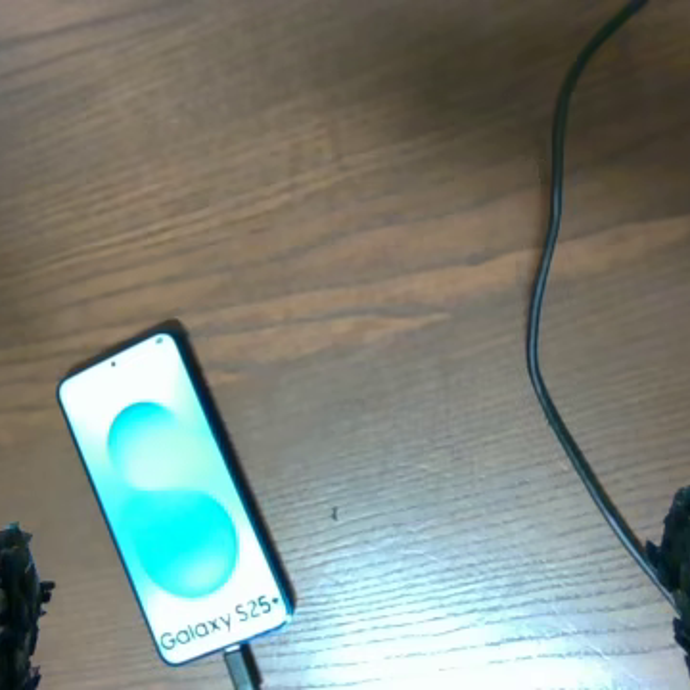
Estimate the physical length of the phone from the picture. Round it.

16 cm

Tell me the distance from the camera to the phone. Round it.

32 cm

